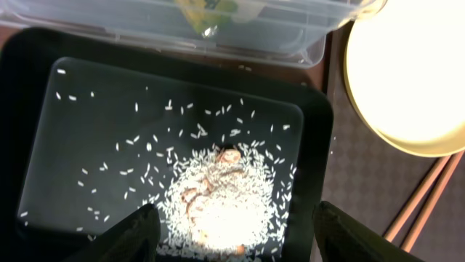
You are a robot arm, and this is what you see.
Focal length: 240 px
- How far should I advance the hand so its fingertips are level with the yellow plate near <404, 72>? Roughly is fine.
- 19 cm
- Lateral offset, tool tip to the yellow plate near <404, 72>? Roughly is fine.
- 19 cm right
